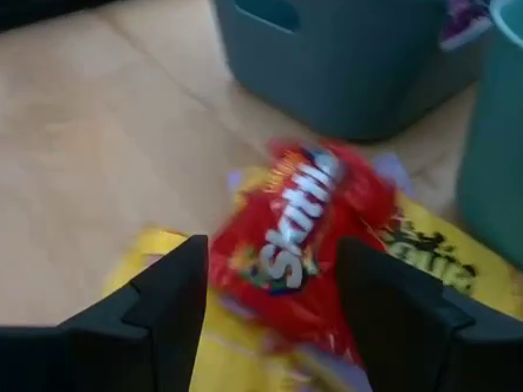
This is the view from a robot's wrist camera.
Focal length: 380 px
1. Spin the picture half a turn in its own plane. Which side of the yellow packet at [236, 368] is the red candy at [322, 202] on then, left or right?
Left.
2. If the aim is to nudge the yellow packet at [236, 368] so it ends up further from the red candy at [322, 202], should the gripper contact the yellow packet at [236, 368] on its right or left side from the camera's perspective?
Right.
